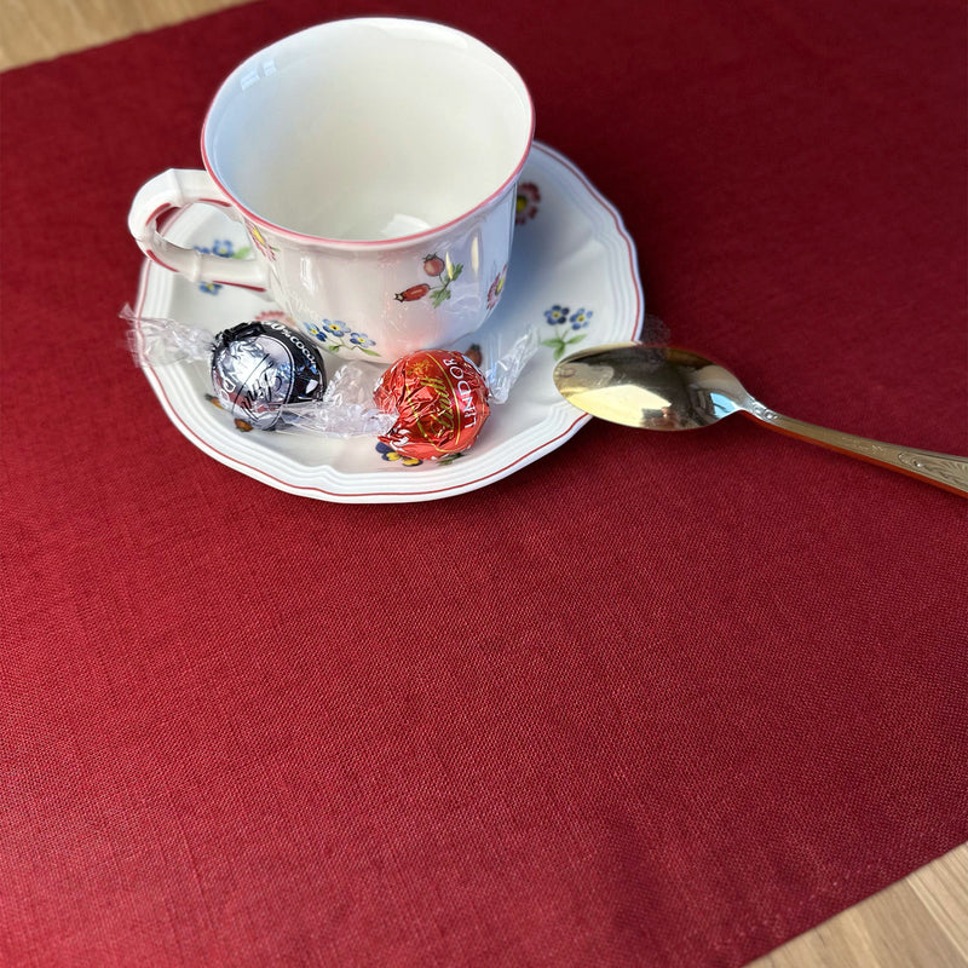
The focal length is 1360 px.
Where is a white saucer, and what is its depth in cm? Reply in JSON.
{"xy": [535, 297], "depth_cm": 38.4}
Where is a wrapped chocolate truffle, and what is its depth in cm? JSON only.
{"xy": [237, 364], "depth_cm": 34.7}
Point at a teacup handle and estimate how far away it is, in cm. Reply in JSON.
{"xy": [179, 255], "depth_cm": 36.0}
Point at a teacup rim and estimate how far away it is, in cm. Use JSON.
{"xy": [368, 242], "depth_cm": 31.8}
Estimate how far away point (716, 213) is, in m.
0.405
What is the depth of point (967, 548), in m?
0.342
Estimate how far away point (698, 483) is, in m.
0.354
